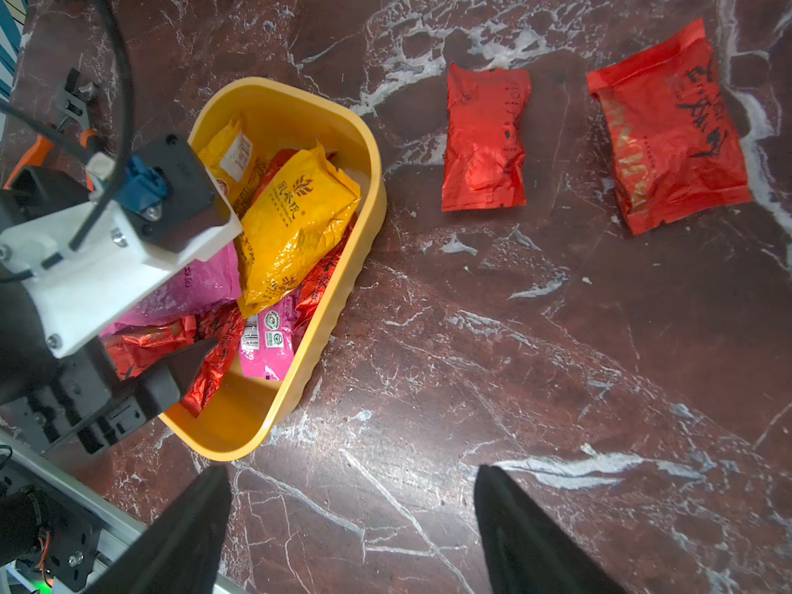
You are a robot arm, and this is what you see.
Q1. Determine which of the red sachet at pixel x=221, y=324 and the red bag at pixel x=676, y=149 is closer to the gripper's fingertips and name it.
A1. the red sachet

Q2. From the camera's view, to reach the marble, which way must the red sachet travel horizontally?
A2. right

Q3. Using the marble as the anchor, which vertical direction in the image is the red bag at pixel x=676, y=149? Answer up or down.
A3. up

